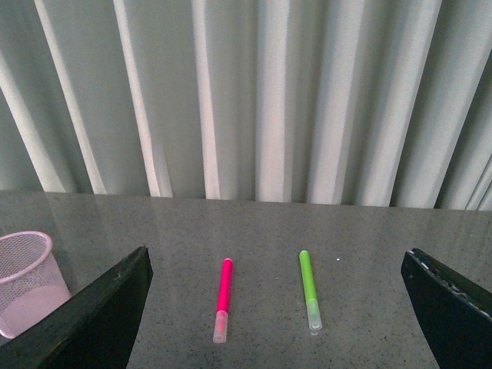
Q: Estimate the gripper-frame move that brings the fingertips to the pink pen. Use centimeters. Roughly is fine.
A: 4 cm to the left, 26 cm down, 23 cm forward.
